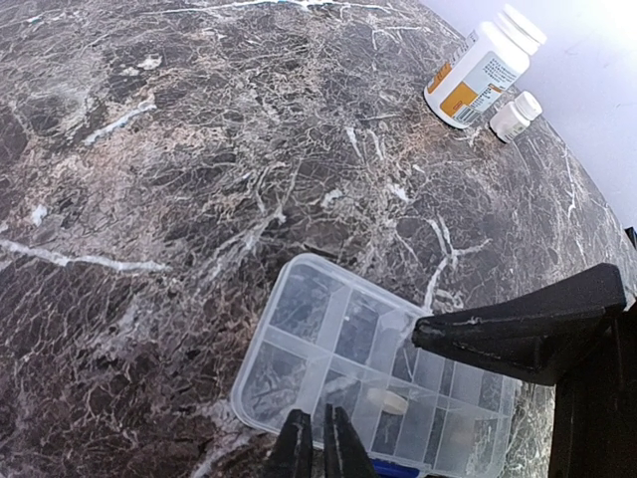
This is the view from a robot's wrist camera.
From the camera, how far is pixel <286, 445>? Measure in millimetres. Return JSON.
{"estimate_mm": 70}

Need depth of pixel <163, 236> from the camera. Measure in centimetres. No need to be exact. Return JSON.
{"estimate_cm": 13}

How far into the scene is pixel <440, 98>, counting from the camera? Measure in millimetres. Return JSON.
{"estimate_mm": 240}

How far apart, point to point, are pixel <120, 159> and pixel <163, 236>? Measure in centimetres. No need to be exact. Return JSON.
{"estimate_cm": 4}

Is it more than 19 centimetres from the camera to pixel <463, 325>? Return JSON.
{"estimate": false}

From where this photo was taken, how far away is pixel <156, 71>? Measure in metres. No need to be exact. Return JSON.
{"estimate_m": 0.16}

